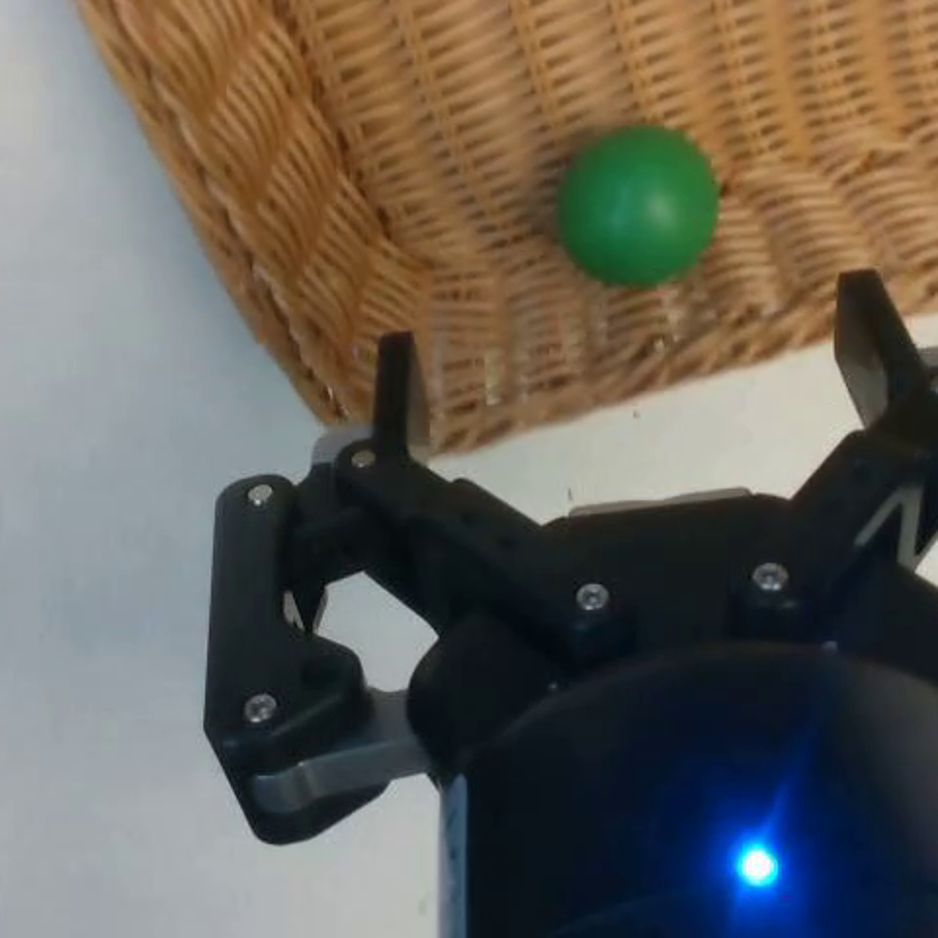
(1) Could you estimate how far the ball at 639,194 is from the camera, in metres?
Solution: 0.314 metres
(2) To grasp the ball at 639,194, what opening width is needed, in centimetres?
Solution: 4.3 centimetres
